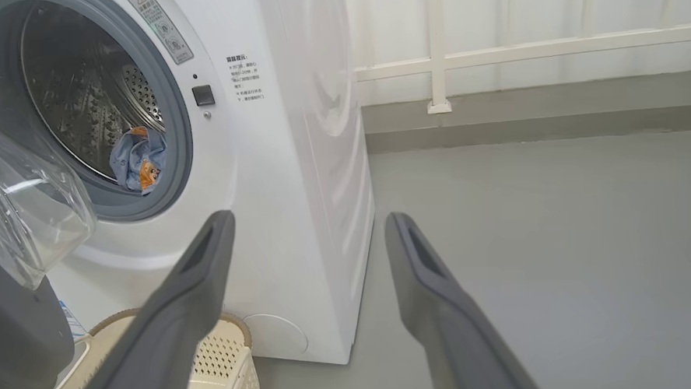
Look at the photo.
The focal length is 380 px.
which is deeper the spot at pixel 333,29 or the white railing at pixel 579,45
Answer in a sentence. The white railing at pixel 579,45 is further.
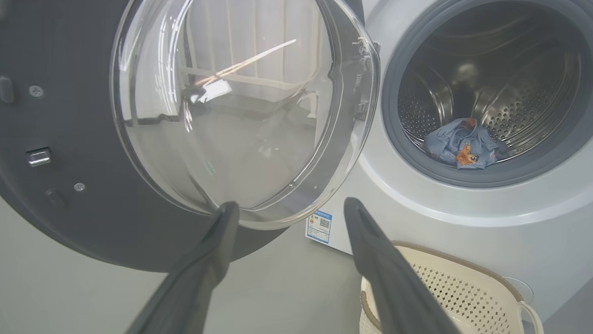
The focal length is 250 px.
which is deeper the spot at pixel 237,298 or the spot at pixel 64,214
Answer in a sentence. The spot at pixel 237,298 is further.
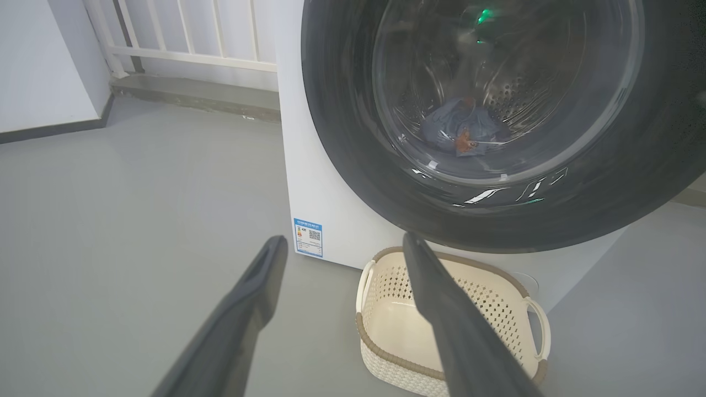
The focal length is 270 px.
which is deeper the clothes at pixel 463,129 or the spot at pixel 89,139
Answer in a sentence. The spot at pixel 89,139 is further.
